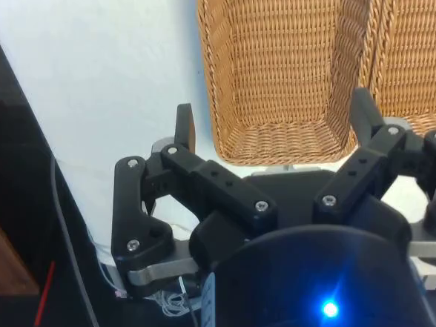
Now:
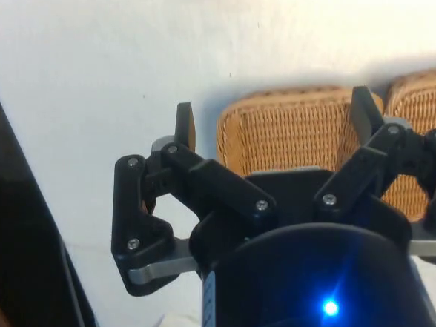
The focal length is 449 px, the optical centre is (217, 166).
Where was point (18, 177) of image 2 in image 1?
[19, 101]
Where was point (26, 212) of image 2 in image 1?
[28, 137]
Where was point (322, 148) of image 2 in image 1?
[319, 31]
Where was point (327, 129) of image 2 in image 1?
[324, 6]
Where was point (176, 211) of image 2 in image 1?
[162, 107]
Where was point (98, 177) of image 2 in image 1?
[75, 63]
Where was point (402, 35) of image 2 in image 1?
out of view
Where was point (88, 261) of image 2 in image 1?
[73, 162]
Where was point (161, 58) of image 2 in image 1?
out of view
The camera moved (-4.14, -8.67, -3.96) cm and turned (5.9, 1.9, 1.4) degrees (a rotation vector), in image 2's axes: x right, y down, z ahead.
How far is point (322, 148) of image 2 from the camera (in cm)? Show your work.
Match in image 1: (319, 31)
Lens distortion: small
With the camera's turn undone = (319, 31) rotated by (-5.9, -1.9, -1.4) degrees = (298, 79)
Shift in y = 79 - 148 = -69 px
Pixels from centre = 79 - 166 = -87 px
Depth = (focal length * move down - pixels from centre * move ahead) / shift = (449 * (-8.67) - (-87) * (-3.96)) / (-69) = (-3892.83 - 344.52) / (-69) = -4237.35 / (-69) = 61.4 cm
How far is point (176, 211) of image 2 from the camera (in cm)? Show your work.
Match in image 1: (162, 107)
Lens distortion: small
With the camera's turn undone = (162, 107) rotated by (-5.9, -1.9, -1.4) degrees = (146, 155)
Shift in y = 155 - 211 = -56 px
Pixels from centre = 155 - 166 = -11 px
Depth = (focal length * move down - pixels from centre * move ahead) / shift = (449 * (-8.67) - (-11) * (-3.96)) / (-56) = (-3892.83 - 43.56) / (-56) = -3936.39 / (-56) = 70.3 cm
